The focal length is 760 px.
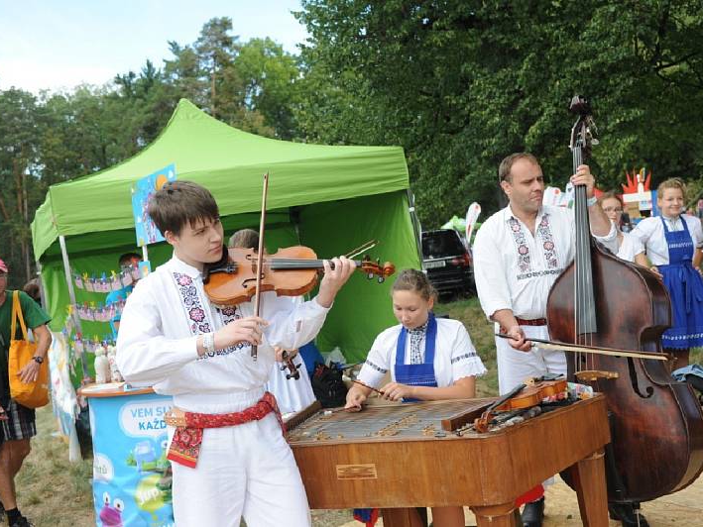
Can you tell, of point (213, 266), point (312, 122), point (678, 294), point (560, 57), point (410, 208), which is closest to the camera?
point (213, 266)

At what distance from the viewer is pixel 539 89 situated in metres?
11.6

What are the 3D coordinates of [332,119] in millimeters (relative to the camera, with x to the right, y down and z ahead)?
(-407, -3130, 16577)

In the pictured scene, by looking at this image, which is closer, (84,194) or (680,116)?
(84,194)

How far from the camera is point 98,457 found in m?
4.59

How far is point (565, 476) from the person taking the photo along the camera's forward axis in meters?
3.11

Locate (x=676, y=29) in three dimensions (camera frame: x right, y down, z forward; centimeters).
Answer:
(528, -381, 1227)

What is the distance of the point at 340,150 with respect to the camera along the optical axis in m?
6.87

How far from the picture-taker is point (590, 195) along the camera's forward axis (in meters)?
3.38

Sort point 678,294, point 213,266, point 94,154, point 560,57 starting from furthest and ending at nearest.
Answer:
point 94,154 → point 560,57 → point 678,294 → point 213,266

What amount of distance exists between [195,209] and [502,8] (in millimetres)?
10972

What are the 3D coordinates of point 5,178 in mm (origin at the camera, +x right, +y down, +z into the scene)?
(-16622, -4074, 37099)

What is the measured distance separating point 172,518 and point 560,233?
269 centimetres

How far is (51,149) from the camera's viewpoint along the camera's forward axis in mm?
38718

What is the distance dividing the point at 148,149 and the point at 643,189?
9351 mm

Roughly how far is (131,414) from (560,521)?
8.06 feet

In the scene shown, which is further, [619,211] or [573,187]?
[619,211]

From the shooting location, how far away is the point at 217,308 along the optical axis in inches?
93.2

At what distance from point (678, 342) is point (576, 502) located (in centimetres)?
248

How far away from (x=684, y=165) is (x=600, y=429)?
18.3 metres

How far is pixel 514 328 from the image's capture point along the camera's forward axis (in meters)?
3.20

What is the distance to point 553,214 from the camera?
11.7 ft

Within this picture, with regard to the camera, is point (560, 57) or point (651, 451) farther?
point (560, 57)
